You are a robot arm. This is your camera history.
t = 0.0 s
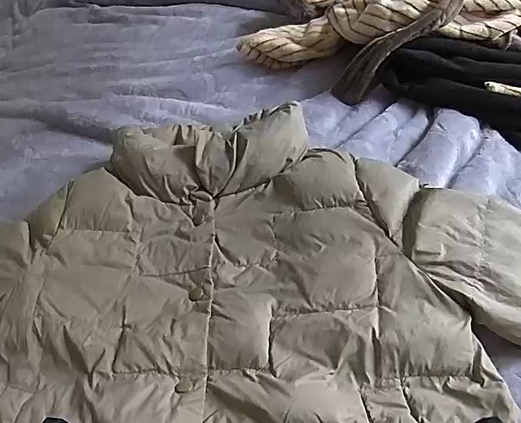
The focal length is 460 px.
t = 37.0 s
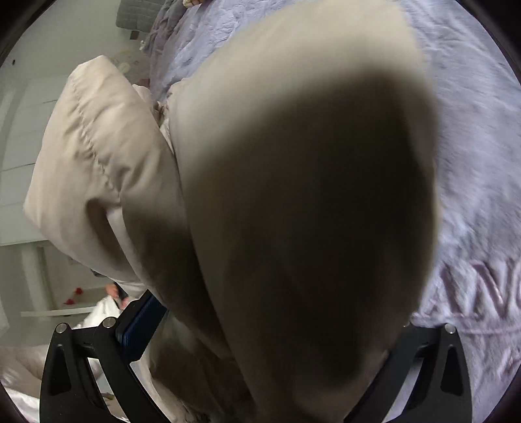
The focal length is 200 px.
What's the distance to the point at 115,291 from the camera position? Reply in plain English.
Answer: The camera is 27.9 cm from the point at 115,291.
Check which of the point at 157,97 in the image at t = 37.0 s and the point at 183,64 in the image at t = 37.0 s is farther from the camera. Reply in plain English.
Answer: The point at 157,97 in the image at t = 37.0 s.
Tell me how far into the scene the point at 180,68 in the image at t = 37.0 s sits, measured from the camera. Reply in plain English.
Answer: The camera is 39.6 cm from the point at 180,68 in the image at t = 37.0 s.
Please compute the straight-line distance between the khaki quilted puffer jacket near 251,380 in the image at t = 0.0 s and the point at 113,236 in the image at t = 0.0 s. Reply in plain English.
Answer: I get 24.4 cm.
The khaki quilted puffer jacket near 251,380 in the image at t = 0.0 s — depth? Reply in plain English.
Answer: Its depth is about 37.3 cm.
